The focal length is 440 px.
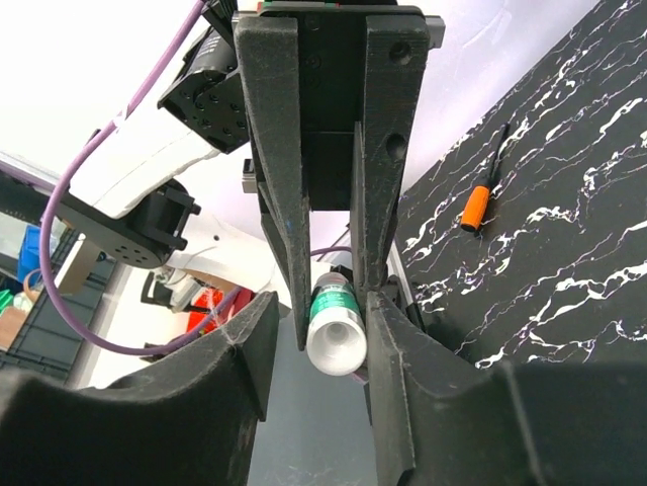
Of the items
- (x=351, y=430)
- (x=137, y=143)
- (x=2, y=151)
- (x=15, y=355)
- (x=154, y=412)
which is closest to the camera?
(x=154, y=412)

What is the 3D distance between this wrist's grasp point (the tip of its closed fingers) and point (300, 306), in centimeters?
2.2

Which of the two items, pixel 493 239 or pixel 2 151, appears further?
pixel 2 151

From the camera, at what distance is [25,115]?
0.727 meters

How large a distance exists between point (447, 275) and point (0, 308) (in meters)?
2.595

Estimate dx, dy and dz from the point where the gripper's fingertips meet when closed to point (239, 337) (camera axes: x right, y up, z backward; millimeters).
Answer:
(-17, -2, 51)

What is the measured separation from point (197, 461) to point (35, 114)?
0.835 metres

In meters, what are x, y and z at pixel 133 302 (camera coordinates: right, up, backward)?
(-1.146, -0.360, -2.697)

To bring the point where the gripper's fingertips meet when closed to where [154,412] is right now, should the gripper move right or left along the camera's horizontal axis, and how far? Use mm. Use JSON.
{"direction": "left", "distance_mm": 17}

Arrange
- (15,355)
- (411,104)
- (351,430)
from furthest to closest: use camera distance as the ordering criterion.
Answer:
(15,355) > (351,430) > (411,104)

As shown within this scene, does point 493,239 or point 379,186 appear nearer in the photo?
point 379,186

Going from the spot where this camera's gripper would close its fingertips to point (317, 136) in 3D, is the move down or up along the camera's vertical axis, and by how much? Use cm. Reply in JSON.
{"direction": "up", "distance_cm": 6.6}

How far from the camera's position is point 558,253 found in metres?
0.478

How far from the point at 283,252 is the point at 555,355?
35.4 cm

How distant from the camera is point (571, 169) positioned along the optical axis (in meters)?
0.516

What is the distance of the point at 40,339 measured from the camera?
2.257 meters

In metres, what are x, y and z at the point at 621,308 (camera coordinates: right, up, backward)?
(0.281, -0.062, -0.397)

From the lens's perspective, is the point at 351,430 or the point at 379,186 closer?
the point at 379,186

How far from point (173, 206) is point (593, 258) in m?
0.449

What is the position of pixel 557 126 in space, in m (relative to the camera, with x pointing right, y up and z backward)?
(0.310, 0.154, -0.565)

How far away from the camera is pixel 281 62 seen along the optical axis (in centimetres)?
15.3

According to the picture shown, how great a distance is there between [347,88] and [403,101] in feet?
0.089

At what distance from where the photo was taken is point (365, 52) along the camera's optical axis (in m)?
0.157

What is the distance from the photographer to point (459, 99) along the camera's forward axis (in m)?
0.729

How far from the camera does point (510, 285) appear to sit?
0.513 m

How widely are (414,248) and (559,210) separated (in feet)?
0.784

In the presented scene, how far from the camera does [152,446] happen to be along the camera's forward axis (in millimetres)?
53
